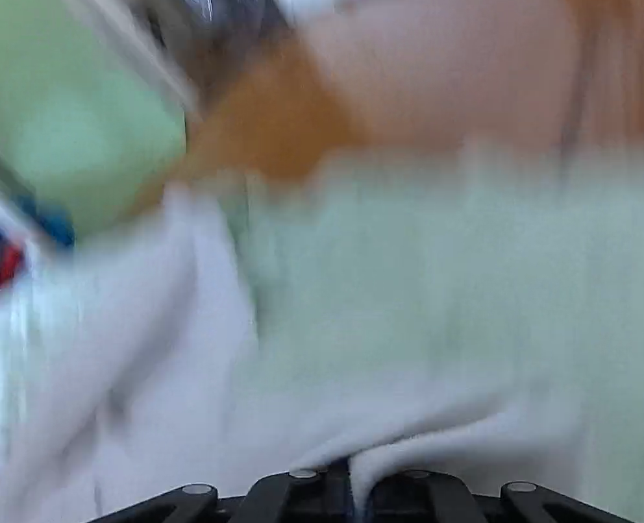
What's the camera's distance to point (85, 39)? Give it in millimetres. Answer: 807 millimetres
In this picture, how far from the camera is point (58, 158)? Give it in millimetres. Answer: 772 millimetres
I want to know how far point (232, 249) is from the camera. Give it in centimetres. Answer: 34.9 centimetres
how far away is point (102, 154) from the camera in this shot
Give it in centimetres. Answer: 83.2 centimetres
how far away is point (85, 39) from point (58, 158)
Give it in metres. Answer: 0.262 metres
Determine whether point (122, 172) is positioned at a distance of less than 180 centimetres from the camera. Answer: Yes
